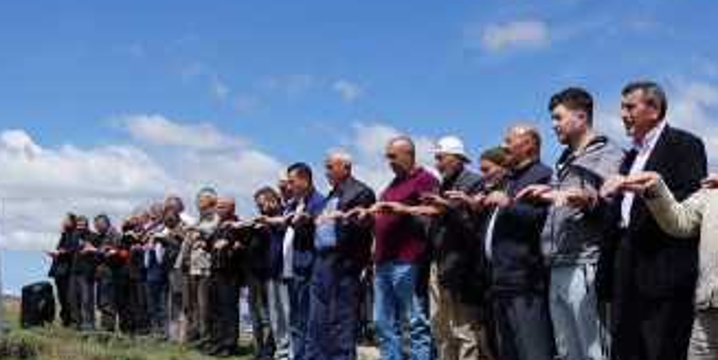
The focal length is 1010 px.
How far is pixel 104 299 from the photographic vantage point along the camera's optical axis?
1881 centimetres

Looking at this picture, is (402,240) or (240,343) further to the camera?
(240,343)

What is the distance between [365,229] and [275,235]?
1.78 meters

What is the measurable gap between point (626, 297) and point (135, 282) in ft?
46.0

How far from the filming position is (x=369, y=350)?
14279 millimetres

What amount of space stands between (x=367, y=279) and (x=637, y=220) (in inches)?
288

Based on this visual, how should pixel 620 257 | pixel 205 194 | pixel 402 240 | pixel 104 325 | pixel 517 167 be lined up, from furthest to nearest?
1. pixel 104 325
2. pixel 205 194
3. pixel 402 240
4. pixel 517 167
5. pixel 620 257

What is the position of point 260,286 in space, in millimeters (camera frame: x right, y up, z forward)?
(-1239, -1350, 12974)

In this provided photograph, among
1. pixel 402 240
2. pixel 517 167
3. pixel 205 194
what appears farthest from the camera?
pixel 205 194

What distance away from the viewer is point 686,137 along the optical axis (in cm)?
594

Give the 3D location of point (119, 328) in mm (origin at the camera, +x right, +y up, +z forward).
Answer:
(-4384, -2731, 19100)

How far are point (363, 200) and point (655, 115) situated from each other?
4.76 m

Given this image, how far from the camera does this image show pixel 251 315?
13.3 metres

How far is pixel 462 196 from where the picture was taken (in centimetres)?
815

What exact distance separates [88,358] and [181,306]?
12.7 feet

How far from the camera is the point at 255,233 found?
12468 mm

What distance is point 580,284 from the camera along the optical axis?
6790 mm

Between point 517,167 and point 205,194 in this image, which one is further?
point 205,194

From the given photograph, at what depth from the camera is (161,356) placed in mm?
13128

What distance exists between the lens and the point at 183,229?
1569 centimetres

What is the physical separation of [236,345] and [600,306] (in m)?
7.92

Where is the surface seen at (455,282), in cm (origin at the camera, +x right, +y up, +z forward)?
(84, -88, 870)

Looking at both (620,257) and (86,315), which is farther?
(86,315)
